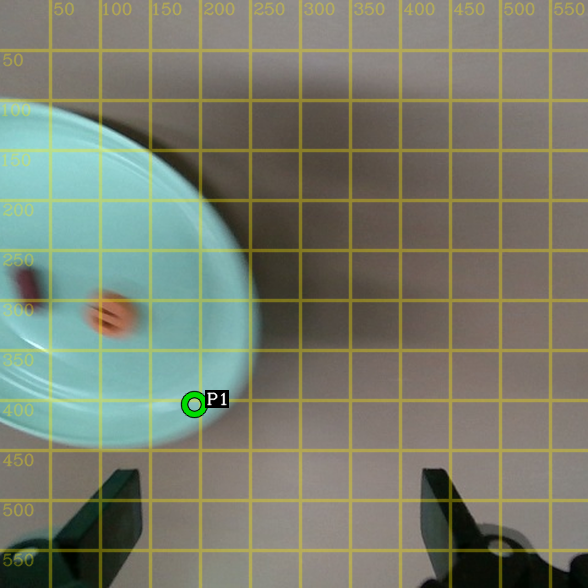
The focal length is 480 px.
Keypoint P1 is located 130 mm from the end effector's fingertips.
